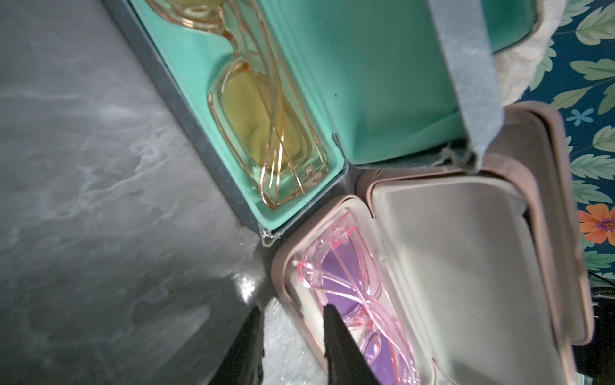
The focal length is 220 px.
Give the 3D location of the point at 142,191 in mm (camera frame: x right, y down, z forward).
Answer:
(-62, 0, 84)

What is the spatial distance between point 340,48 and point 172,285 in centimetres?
11.1

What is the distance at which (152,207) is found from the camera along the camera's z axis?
86 mm

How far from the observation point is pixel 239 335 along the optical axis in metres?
0.07

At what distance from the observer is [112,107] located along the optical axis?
80 mm

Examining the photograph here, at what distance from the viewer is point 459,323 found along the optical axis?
0.440ft

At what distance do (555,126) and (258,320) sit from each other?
166 millimetres

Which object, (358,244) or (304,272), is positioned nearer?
(304,272)

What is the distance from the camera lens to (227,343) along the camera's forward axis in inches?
3.88

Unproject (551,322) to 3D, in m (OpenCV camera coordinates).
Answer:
(0.108, 0.052, 0.092)

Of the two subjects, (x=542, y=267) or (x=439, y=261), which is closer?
(x=542, y=267)

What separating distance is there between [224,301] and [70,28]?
0.11 m

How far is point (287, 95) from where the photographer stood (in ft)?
0.34

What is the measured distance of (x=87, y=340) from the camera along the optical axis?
0.07 metres

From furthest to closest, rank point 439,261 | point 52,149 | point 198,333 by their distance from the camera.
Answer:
point 439,261
point 198,333
point 52,149

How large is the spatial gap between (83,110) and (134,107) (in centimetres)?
1.5

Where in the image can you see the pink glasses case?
(448, 266)

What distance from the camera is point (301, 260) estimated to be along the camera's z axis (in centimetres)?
10.9
